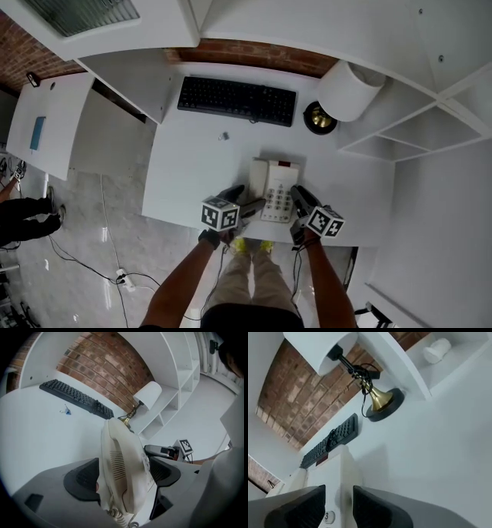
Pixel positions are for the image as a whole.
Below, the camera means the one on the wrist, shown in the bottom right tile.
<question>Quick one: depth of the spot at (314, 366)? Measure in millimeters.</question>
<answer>222</answer>
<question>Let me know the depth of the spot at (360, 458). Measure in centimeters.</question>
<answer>23.6</answer>
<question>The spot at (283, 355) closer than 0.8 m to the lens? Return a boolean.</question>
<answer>True</answer>
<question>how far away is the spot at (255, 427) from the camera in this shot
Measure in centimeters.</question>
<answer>38.6</answer>
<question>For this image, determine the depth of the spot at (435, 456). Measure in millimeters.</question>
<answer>133</answer>
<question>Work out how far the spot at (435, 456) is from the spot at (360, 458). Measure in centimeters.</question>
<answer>15.5</answer>
